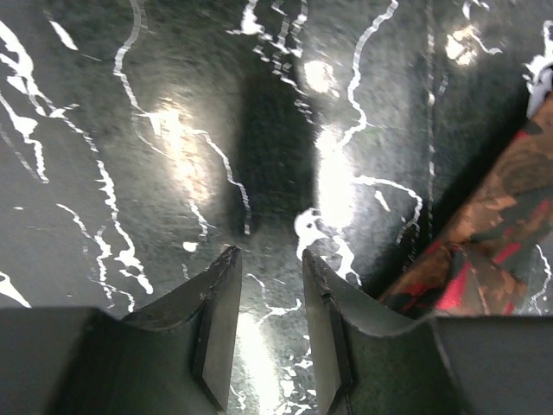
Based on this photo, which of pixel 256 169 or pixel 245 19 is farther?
pixel 256 169

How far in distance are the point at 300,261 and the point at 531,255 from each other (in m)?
0.12

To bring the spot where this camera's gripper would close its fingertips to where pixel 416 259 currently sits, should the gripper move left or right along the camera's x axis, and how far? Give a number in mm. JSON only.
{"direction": "right", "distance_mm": 66}

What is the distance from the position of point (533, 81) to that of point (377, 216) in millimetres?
80

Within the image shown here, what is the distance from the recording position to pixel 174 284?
0.551 feet

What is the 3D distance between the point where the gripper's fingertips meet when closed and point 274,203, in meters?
0.02

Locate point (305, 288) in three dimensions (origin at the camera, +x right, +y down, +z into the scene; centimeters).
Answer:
(1.4, 3.8, 16.5)

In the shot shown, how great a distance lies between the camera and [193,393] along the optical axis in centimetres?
7.0

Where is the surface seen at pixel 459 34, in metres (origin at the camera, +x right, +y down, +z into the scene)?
(0.067, -0.065, 0.123)

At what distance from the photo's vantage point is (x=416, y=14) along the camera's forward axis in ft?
0.39

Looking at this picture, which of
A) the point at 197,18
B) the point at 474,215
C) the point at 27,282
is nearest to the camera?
the point at 197,18

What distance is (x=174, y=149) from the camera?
5.46 inches

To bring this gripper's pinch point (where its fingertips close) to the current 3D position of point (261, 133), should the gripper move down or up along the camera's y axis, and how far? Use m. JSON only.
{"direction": "up", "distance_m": 0.051}

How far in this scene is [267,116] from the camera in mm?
134

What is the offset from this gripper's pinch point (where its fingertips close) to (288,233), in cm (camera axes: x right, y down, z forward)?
(0.7, -0.9, 0.8)

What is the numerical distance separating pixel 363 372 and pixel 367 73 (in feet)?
0.35

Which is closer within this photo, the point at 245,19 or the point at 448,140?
the point at 245,19

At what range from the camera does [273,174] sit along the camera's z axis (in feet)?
0.47

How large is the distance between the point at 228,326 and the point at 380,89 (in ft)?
0.34

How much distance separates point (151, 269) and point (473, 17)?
17.1 cm

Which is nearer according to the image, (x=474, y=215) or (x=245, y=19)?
(x=245, y=19)

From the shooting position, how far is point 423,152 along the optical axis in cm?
14.2

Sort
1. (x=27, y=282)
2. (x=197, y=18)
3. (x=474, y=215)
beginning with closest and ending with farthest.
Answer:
1. (x=197, y=18)
2. (x=474, y=215)
3. (x=27, y=282)

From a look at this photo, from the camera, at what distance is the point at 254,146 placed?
0.457 ft

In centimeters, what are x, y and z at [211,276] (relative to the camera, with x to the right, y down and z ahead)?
(-2.1, 2.0, 10.5)

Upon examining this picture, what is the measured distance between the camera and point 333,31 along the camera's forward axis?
0.12m

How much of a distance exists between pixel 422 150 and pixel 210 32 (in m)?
0.10
